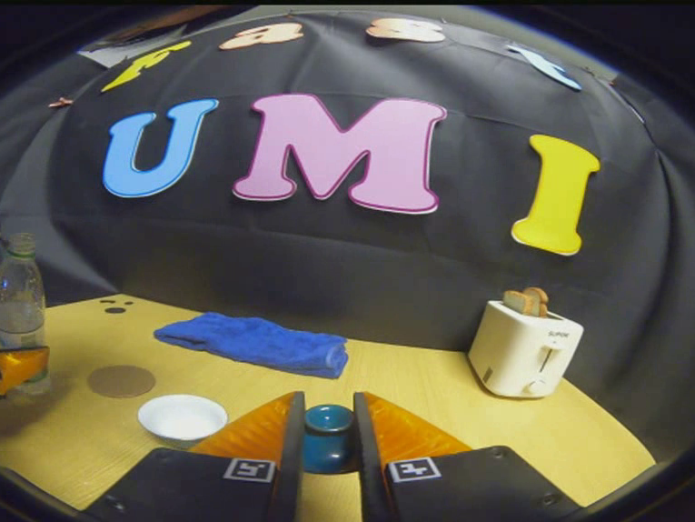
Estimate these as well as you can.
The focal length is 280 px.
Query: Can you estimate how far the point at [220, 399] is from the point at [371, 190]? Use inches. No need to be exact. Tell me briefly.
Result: approx 17 inches
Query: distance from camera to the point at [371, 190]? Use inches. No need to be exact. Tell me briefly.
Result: Estimated at 19 inches.
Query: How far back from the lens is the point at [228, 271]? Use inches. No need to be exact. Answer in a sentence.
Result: It's about 21 inches away.
